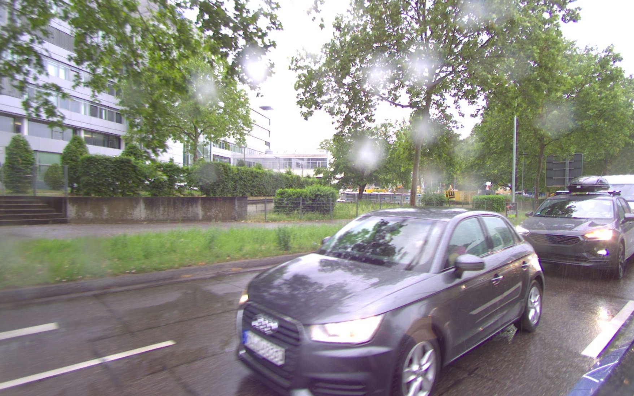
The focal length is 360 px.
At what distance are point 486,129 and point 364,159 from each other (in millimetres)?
11833

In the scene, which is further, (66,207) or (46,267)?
(66,207)

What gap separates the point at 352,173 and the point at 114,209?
28217 mm

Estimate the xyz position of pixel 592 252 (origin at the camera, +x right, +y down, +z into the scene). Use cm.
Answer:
(513, 98, 683)

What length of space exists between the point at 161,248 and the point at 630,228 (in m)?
10.3

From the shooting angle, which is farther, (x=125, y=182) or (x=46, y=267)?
(x=125, y=182)

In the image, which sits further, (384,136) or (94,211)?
(384,136)

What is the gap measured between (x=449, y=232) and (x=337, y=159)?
34084 millimetres

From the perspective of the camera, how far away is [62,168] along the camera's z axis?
1561 centimetres

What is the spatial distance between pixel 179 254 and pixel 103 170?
32.3 ft

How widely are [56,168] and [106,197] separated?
2162 mm

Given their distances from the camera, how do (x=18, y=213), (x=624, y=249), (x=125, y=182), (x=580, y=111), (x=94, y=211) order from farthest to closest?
(x=580, y=111), (x=125, y=182), (x=94, y=211), (x=18, y=213), (x=624, y=249)

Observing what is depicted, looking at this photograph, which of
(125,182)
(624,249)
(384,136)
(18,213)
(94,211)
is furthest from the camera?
(384,136)

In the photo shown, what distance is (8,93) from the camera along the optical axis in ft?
30.0

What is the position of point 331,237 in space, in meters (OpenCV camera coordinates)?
(0.16, 0.42, 3.98)

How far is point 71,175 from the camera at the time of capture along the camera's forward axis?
1557 cm

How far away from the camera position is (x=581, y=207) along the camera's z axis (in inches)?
381

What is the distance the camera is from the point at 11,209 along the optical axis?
45.0 ft

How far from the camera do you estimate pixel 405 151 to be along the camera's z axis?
63.9ft

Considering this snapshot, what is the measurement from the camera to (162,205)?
1709cm

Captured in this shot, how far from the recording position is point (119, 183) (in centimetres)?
1630

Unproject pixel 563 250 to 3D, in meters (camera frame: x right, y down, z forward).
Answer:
(4.78, 0.99, 7.09)

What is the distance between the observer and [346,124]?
54.9ft
